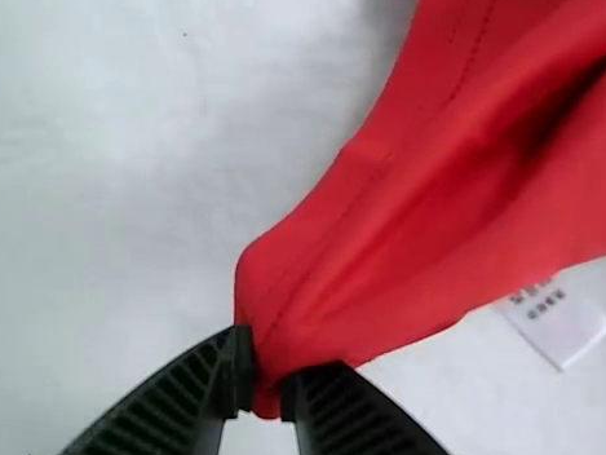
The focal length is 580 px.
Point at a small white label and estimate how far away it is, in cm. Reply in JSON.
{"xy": [556, 321], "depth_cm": 18.1}
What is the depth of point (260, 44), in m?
0.181
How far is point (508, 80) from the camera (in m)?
0.135
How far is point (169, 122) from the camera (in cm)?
19.0
